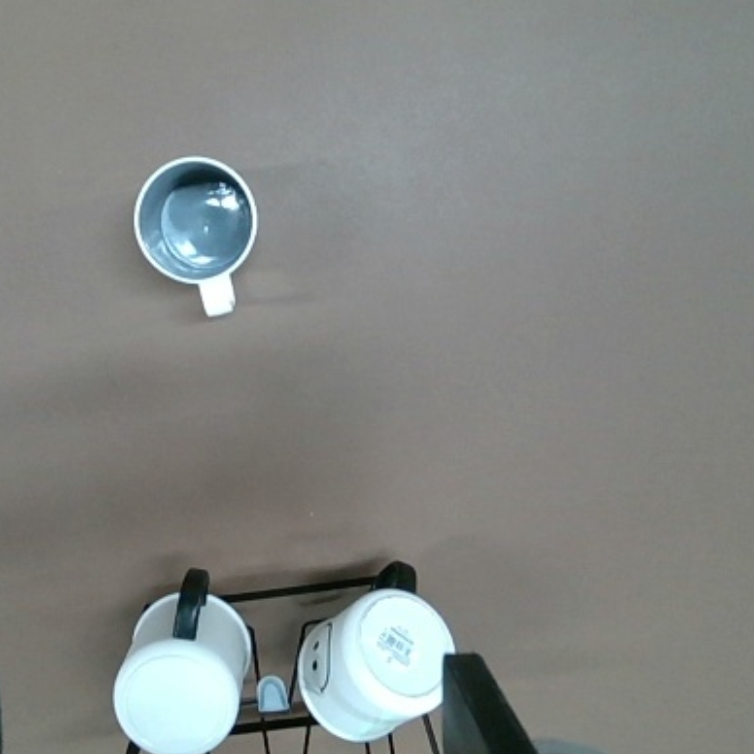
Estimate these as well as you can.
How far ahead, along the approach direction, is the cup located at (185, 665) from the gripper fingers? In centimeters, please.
32.5
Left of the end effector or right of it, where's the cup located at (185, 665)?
left
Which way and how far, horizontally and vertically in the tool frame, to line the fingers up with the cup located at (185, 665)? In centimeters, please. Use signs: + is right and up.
(-4.4, -16.1)
